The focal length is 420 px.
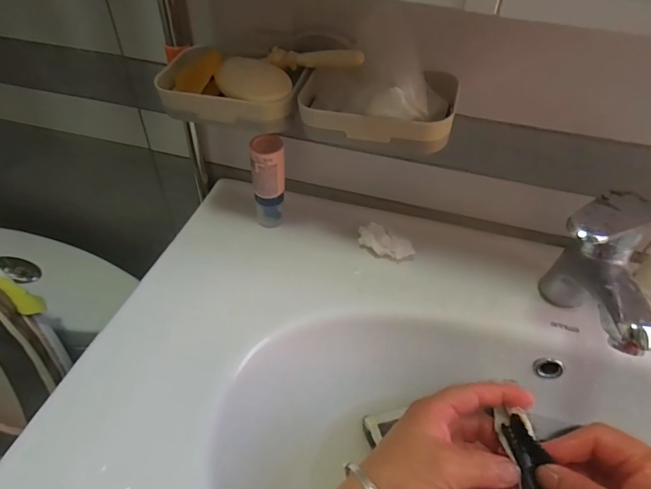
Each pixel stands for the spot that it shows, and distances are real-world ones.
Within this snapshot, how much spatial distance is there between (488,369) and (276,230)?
0.277 meters

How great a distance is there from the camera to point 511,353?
43.4 centimetres

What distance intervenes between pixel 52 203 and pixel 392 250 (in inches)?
25.82

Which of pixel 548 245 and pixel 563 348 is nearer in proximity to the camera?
pixel 563 348

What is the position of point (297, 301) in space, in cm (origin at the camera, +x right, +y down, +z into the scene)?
(-3.0, 6.0, 44.8)

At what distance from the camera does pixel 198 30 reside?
42.9 centimetres

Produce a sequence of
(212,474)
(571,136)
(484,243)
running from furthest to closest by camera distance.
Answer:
(484,243) → (571,136) → (212,474)

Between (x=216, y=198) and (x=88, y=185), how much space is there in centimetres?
29.8

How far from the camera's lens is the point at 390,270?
0.462 m

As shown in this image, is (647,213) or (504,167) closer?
(647,213)

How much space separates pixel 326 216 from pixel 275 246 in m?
0.073

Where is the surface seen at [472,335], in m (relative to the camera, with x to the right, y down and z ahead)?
(0.150, 0.093, 0.432)

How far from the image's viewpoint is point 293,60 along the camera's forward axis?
378 mm

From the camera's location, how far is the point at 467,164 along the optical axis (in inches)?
17.50

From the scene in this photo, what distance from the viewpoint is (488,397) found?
0.296m

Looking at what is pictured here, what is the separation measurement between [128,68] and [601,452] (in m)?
0.566

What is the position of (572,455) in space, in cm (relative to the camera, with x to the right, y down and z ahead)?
(15.8, 13.5, 27.0)

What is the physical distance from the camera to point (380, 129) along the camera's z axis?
1.109ft

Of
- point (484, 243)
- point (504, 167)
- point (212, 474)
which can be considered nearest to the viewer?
point (212, 474)

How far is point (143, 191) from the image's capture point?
2.054 ft

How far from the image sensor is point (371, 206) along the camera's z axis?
522 millimetres

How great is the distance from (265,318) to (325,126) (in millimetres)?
203

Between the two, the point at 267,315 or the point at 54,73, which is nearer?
the point at 267,315
